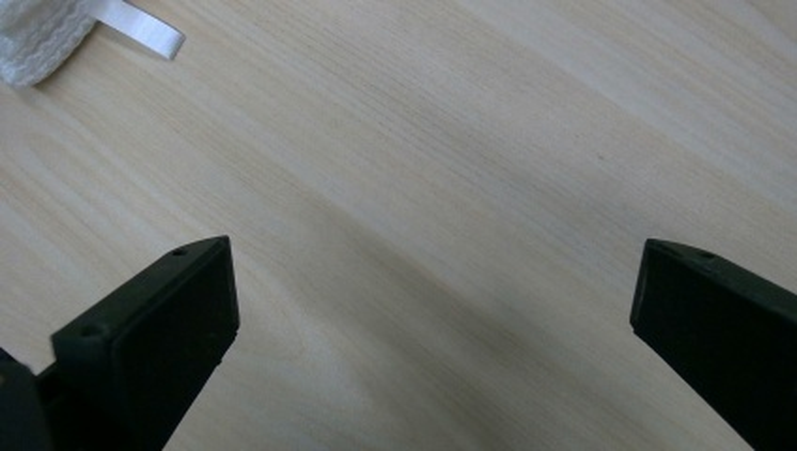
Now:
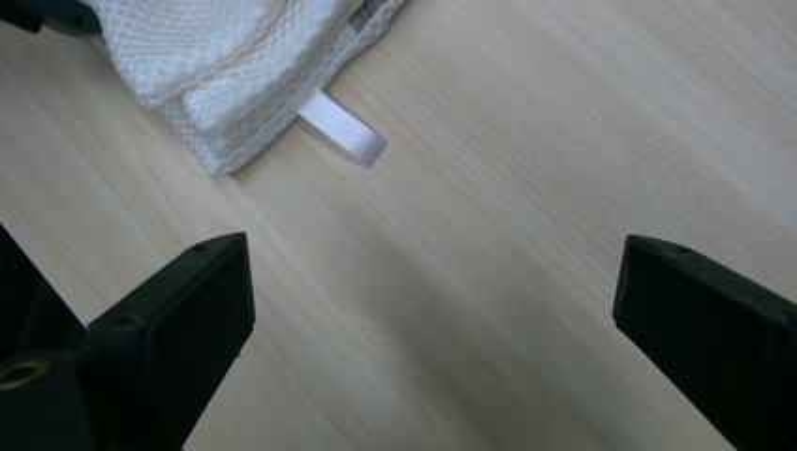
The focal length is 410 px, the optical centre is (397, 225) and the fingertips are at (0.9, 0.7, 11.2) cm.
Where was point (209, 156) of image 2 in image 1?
[2, 64]
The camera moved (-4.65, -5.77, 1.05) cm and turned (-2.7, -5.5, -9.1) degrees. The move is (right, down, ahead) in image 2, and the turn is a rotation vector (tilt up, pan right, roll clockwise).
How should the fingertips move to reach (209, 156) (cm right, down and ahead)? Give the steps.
Same point in image 1: (2, 64)
Lens distortion: small
With the camera's turn undone = (2, 64) rotated by (2.7, 5.5, 9.1) degrees = (93, 1)
Parallax in y = 1 − 156 = -155 px
Pixels from centre = 1 − 225 = -224 px
Depth = (focal length × move down − pixels from centre × move ahead) / parallax = (410 × (-5.77) − (-224) × 1.05) / (-155) = (-2365.7 − (-235.2)) / (-155) = -2130.5 / (-155) = 13.7 cm
Right of the camera = (x − centre x) × depth / focal length = (209 − 397) × 13.7 / 410 = -6.3 cm
Down from the camera = (y − centre y) × depth / focal length = (156 − 225) × 13.7 / 410 = -2.3 cm
From the fingertips = (right, down, depth) − fingertips = (-6.3, -2.3, 13.7) − (0.9, 0.7, 11.2) = (-7.2, -3.0, 2.5) cm
Would the fingertips close on that exact spot? no
